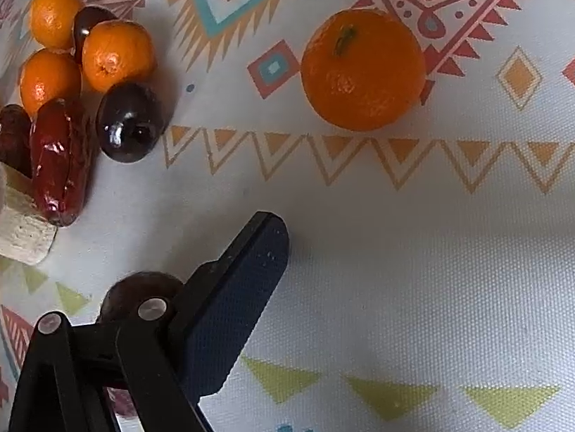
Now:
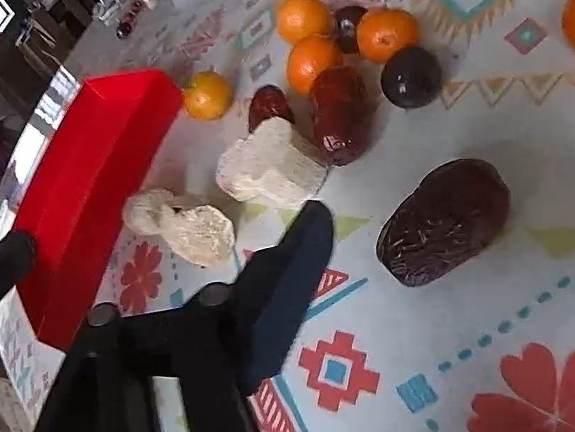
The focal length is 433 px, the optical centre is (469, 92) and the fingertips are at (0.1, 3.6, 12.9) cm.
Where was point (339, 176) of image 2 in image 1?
[65, 238]
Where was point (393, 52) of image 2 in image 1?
[112, 84]
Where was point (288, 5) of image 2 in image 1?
out of view
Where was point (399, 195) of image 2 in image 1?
[111, 276]
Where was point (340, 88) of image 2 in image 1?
[51, 133]
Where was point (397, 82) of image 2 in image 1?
[110, 129]
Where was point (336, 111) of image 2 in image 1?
[50, 161]
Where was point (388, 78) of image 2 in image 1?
[102, 121]
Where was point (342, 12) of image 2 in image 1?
[82, 16]
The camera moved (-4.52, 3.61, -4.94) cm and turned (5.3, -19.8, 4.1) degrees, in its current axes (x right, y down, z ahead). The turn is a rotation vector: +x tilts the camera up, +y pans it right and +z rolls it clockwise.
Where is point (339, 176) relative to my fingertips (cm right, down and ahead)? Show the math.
Match in image 1: (65, 238)
Lens distortion: too large to triangulate
Estimated depth ≈ 19.2 cm
Right of the camera ≈ -6.0 cm
Down from the camera ≈ 3.9 cm
From the fingertips = (right, down, depth) - fingertips = (-6.0, 3.9, 19.2) - (0.1, 3.6, 12.9) = (-6.1, 0.3, 6.3) cm
Between the fingers? no
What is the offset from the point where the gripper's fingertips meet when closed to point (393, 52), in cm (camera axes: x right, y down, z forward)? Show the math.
Match in image 1: (112, 84)
Lens distortion: significant, but it mostly cancels in the depth
With the camera's turn undone = (112, 84) rotated by (-5.3, 19.8, -4.1) degrees = (314, 139)
Shift in y = 139 - 52 = 87 px
Pixels from centre = 139 - 92 = 47 px
Depth = (focal length · move down - pixels from centre · move ahead) / shift = (433 · 3.61 - 47 · (-4.94)) / 87 = (1563.13 - (-232.18)) / 87 = 1795.31 / 87 = 20.6 cm
Right of the camera = (x - centre x) · depth / focal length = (393 - 469) · 20.6 / 433 = -3.6 cm
Down from the camera = (y - centre y) · depth / focal length = (52 - 92) · 20.6 / 433 = -1.9 cm
From the fingertips = (right, down, depth) - fingertips = (-3.6, -1.9, 20.6) - (0.1, 3.6, 12.9) = (-3.7, -5.5, 7.7) cm
Between the fingers? no
